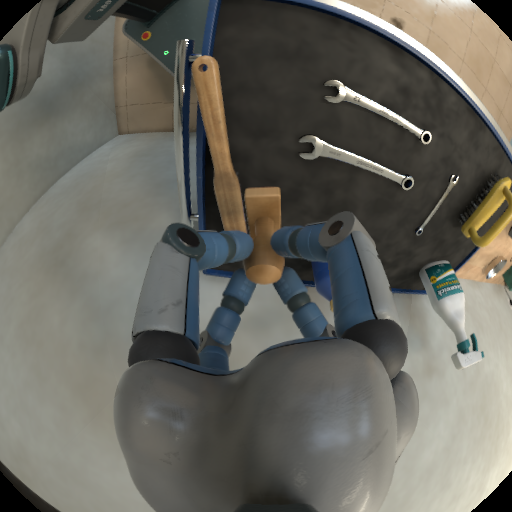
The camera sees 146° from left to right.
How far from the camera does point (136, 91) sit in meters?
0.754

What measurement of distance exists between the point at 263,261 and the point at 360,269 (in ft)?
0.268

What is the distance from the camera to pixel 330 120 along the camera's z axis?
0.182 m

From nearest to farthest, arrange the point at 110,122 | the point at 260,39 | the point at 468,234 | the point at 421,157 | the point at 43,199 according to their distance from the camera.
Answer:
the point at 260,39
the point at 421,157
the point at 468,234
the point at 43,199
the point at 110,122

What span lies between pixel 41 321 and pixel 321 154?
622 millimetres

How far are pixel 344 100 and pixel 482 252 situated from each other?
2.779 feet

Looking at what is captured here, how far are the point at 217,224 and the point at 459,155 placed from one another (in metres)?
0.417

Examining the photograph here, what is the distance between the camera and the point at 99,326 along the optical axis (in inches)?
11.47

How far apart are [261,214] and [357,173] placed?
16.1 centimetres

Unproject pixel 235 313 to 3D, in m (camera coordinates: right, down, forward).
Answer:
(-0.015, 0.042, 0.141)

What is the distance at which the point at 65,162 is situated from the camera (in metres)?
0.592

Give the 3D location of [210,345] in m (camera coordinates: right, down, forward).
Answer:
(-0.031, 0.060, 0.124)

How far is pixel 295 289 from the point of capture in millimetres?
145

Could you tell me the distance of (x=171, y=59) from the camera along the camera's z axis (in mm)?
506

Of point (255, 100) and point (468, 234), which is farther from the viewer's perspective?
point (468, 234)

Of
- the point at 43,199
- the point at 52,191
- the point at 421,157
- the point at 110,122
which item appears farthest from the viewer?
the point at 110,122

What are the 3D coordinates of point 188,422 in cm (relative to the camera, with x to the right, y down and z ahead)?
(-1.4, 3.4, 2.9)

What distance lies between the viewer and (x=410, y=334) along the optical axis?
0.377 metres

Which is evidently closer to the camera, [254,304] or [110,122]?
[254,304]

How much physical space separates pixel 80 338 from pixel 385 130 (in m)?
0.599

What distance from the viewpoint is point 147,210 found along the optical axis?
512 millimetres

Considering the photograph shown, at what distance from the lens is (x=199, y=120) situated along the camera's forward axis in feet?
0.595
